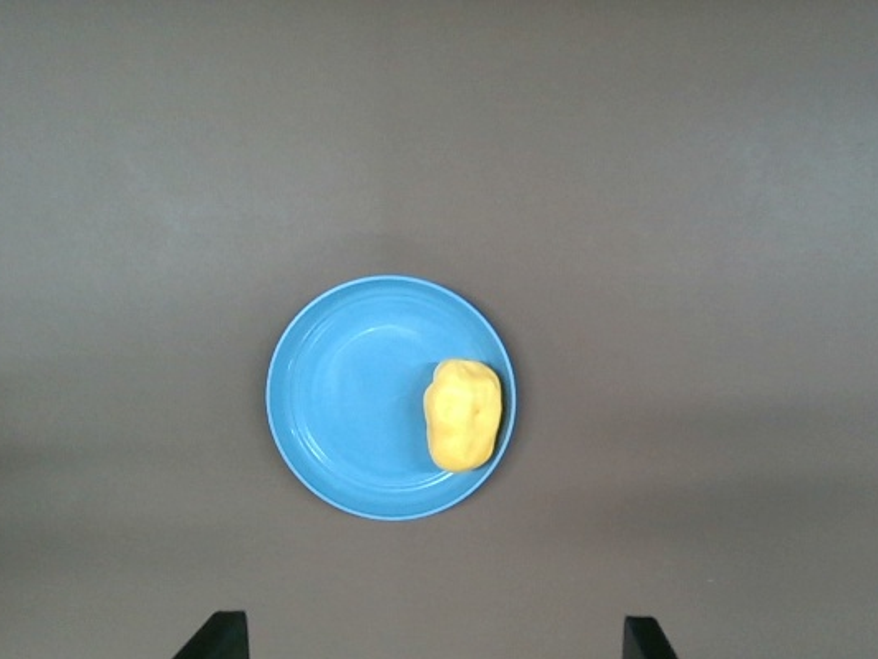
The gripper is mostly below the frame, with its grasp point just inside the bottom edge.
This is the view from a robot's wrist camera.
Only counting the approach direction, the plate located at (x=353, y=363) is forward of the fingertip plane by three hundred seventy millimetres.
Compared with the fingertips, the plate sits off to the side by ninety-three millimetres to the left.
